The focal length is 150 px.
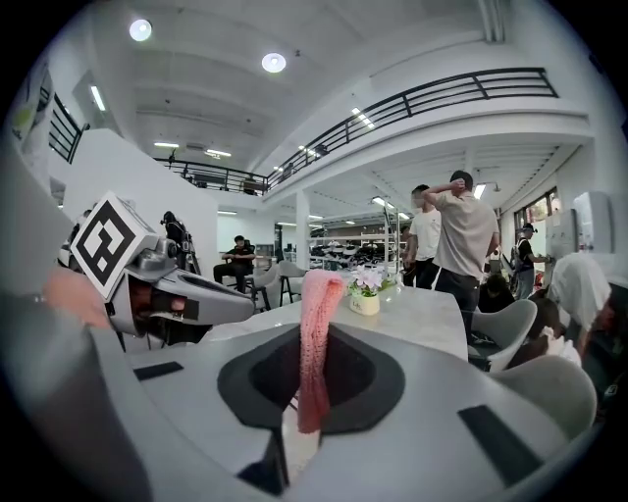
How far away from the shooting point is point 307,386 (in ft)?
0.255

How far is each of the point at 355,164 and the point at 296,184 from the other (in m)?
1.784

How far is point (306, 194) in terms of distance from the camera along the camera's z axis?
11.775ft

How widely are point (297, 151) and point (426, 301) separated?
181.55 inches

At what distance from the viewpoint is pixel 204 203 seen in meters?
2.827

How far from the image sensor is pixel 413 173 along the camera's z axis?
272.0cm

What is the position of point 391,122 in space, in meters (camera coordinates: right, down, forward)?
(1.281, -2.221, 1.934)

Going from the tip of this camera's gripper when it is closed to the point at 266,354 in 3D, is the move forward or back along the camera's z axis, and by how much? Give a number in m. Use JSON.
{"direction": "back", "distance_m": 0.049}

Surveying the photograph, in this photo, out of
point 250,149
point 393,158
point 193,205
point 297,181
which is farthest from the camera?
point 250,149

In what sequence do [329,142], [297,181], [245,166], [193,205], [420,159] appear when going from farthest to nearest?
1. [245,166]
2. [297,181]
3. [329,142]
4. [193,205]
5. [420,159]

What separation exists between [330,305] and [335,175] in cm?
306.7

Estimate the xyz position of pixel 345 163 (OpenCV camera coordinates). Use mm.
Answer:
(530, -1605, 2495)

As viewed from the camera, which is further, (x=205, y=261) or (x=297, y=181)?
(x=297, y=181)

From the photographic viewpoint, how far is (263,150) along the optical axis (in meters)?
4.069

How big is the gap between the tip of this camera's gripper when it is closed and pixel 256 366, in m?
0.061

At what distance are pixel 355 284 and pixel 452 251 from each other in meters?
0.844

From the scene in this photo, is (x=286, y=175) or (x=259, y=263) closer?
(x=286, y=175)

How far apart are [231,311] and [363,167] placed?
9.231 feet

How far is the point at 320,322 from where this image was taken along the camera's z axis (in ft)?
0.291

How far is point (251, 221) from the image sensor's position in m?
4.903

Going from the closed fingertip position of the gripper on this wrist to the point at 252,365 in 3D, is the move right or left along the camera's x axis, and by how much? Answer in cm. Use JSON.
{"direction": "left", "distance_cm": 1.9}

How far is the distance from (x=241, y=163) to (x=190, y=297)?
6091 mm

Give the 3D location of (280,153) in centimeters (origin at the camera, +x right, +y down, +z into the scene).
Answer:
(-116.3, -300.9, 407.8)

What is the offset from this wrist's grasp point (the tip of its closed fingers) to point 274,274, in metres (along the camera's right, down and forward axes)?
(-0.454, 0.211, 1.429)

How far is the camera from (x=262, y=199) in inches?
195.79

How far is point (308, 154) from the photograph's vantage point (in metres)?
3.559

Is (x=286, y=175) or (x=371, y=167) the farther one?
(x=286, y=175)
